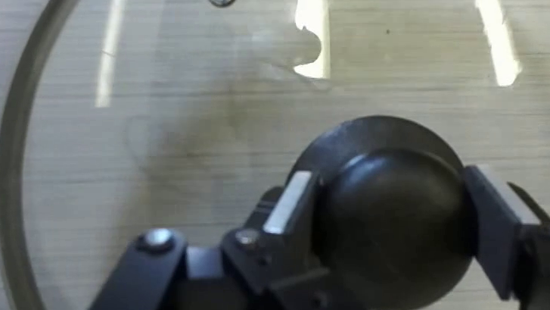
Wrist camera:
point (411, 141) depth from viewpoint: 17 cm
point (185, 71) depth from viewpoint: 22 cm
point (41, 116) depth from viewpoint: 22 cm
point (498, 14) depth from viewpoint: 23 cm
point (484, 96) depth from viewpoint: 23 cm
